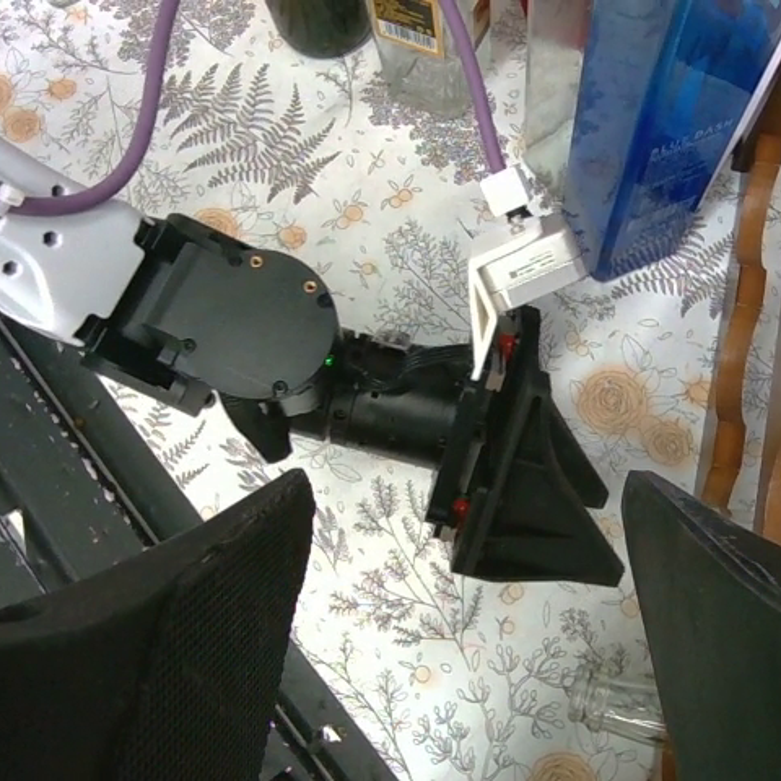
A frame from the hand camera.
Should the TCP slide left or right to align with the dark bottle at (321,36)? left
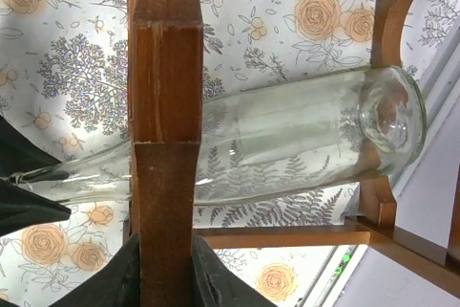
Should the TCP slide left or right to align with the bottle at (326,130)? right
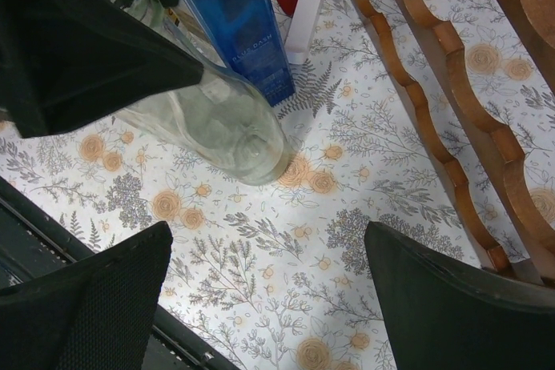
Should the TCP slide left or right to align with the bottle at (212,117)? left
